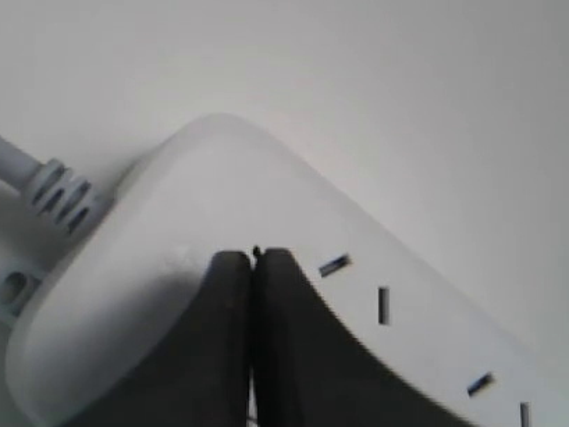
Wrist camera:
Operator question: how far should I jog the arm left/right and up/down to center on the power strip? Approximately 0.006 m left and 0.018 m up.
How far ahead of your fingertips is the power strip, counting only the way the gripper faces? I'd say 0.021 m.
